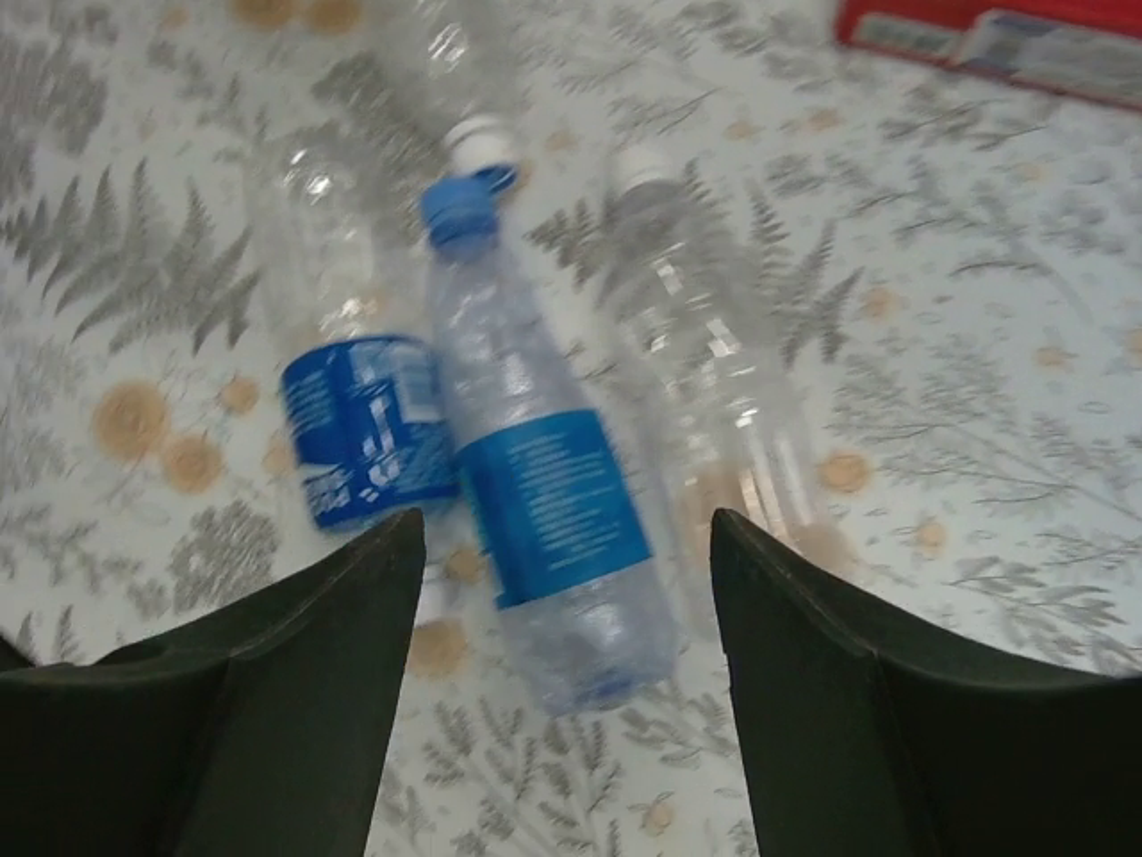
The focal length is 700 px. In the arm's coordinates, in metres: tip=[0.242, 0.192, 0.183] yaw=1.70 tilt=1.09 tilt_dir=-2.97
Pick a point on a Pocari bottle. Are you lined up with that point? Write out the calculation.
Pocari bottle: at (584, 611)
Going straight down, the gripper lands at: (595, 553)
Offset right in the image ~ -0.005 m
Offset up in the image ~ -0.021 m
Image right, in the arm's axes = (cos(yaw), sin(yaw)) = (cos(1.70), sin(1.70)) = (-0.129, 0.992)
Image up, in the arm's axes = (-sin(yaw), cos(yaw)) = (-0.992, -0.129)
Move = offset right * image right + offset up * image up = -0.005 * (-0.129, 0.992) + (-0.021) * (-0.992, -0.129) = (0.021, -0.002) m
Goal = tip + move = (0.242, 0.192) + (0.021, -0.002) = (0.263, 0.190) m
Distance to move = sqrt(0.021**2 + (-0.002)**2) = 0.021 m
Lined up (within 0.02 m)? 0.021 >= 0.02, so no
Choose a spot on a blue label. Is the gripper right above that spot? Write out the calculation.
Blue label: at (363, 397)
Going straight down, the gripper lands at: (595, 553)
Offset right in the image ~ -0.088 m
Offset up in the image ~ 0.059 m
Image right, in the arm's axes = (cos(yaw), sin(yaw)) = (cos(1.70), sin(1.70)) = (-0.129, 0.992)
Image up, in the arm's axes = (-sin(yaw), cos(yaw)) = (-0.992, -0.129)
Move = offset right * image right + offset up * image up = -0.088 * (-0.129, 0.992) + 0.059 * (-0.992, -0.129) = (-0.047, -0.095) m
Goal = tip + move = (0.242, 0.192) + (-0.047, -0.095) = (0.195, 0.097) m
Distance to move = sqrt((-0.047)**2 + (-0.095)**2) = 0.106 m
Lined up (within 0.02 m)? 0.106 >= 0.02, so no
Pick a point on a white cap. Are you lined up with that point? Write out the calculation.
White cap: at (636, 165)
Going straight down, the gripper lands at: (595, 553)
Offset right in the image ~ 0.018 m
Offset up in the image ~ 0.166 m
Image right, in the arm's axes = (cos(yaw), sin(yaw)) = (cos(1.70), sin(1.70)) = (-0.129, 0.992)
Image up, in the arm's axes = (-sin(yaw), cos(yaw)) = (-0.992, -0.129)
Move = offset right * image right + offset up * image up = 0.018 * (-0.129, 0.992) + 0.166 * (-0.992, -0.129) = (-0.167, -0.004) m
Goal = tip + move = (0.242, 0.192) + (-0.167, -0.004) = (0.075, 0.188) m
Distance to move = sqrt((-0.167)**2 + (-0.004)**2) = 0.167 m
Lined up (within 0.02 m)? 0.167 >= 0.02, so no
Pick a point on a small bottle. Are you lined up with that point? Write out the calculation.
Small bottle: at (723, 424)
Going straight down, the gripper lands at: (595, 553)
Offset right in the image ~ 0.055 m
Offset up in the image ~ 0.060 m
Image right, in the arm's axes = (cos(yaw), sin(yaw)) = (cos(1.70), sin(1.70)) = (-0.129, 0.992)
Image up, in the arm's axes = (-sin(yaw), cos(yaw)) = (-0.992, -0.129)
Move = offset right * image right + offset up * image up = 0.055 * (-0.129, 0.992) + 0.060 * (-0.992, -0.129) = (-0.067, 0.047) m
Goal = tip + move = (0.242, 0.192) + (-0.067, 0.047) = (0.175, 0.239) m
Distance to move = sqrt((-0.067)**2 + 0.047**2) = 0.082 m
Lined up (within 0.02 m)? 0.082 >= 0.02, so no
